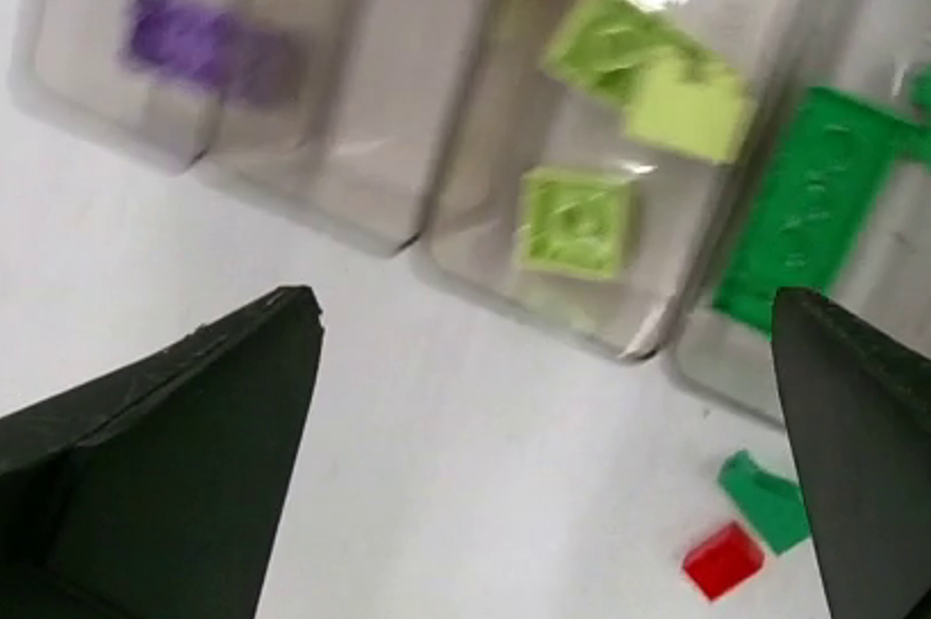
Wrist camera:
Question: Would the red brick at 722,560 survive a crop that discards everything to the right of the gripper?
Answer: no

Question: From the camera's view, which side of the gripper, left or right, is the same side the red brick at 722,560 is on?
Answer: right

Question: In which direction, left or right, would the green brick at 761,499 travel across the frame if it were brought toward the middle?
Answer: left

